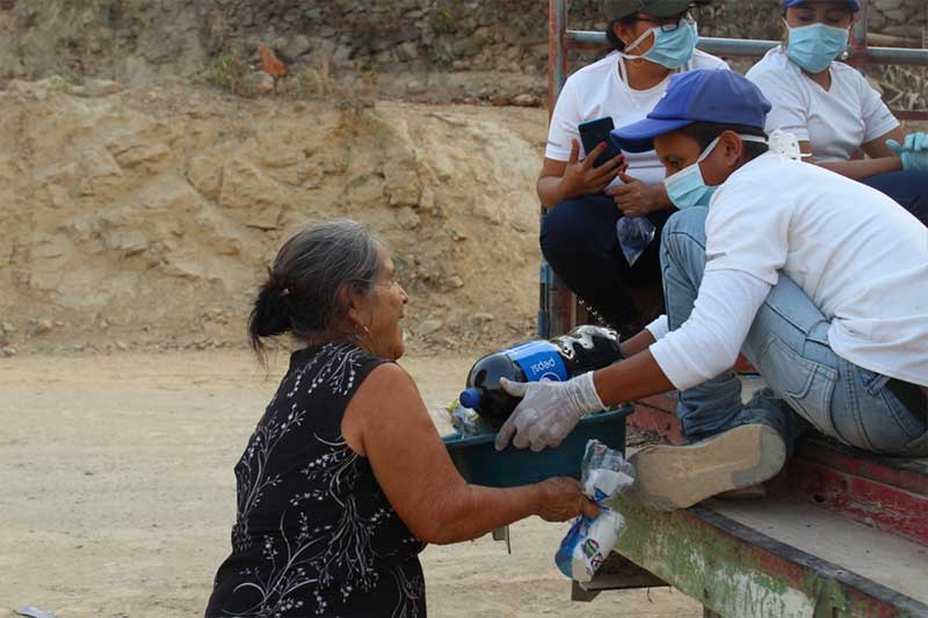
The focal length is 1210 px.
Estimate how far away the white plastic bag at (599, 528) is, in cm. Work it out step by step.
Edge pixels: (614, 449), (577, 582)
Physical size ≈ 32.0 cm
Size in pixels = √((614 - 577)² + (582 - 449)²) = 138 px
Depth = focal length · physical size / size in pixels = 1210 · 32.0 / 138 = 280.6 cm
